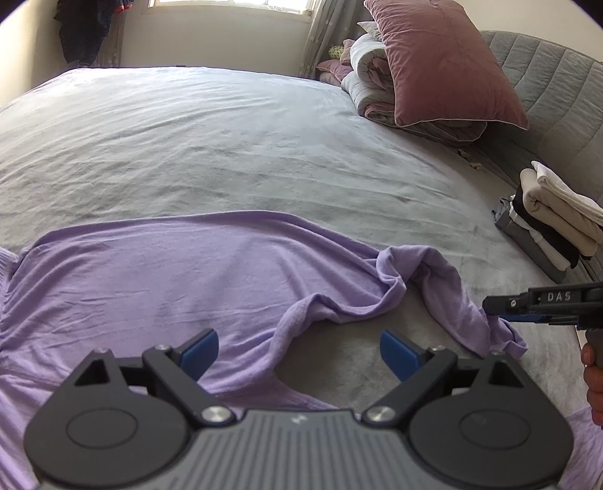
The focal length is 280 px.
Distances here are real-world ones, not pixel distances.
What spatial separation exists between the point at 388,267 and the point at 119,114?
0.618 m

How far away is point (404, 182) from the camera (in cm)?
46.1

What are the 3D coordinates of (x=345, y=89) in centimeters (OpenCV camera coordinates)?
(21.7, -81.9, 111.2)

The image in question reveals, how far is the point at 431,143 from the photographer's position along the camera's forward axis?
77.6cm

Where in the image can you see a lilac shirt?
[158, 279]

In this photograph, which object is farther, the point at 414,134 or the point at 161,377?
the point at 414,134

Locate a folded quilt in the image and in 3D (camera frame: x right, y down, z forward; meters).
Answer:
[369, 79], at (0.235, -0.618, 0.767)

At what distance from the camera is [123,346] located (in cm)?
15.9

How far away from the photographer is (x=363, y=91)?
82.3 cm

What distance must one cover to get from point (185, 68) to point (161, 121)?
910 mm

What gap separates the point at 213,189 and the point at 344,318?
21.7 centimetres

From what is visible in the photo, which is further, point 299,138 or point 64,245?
point 299,138

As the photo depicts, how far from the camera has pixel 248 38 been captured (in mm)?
1704

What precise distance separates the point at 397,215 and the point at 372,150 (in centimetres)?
23.7

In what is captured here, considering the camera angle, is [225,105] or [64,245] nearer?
[64,245]

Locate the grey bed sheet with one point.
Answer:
[226,143]

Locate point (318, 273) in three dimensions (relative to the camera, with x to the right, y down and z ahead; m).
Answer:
(0.018, 0.007, 0.254)

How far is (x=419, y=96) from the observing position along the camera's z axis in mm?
620

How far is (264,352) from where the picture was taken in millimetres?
184

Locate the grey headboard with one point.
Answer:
(547, 94)

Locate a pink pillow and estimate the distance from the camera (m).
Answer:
(445, 64), 0.548 m

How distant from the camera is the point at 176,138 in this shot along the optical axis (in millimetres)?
402
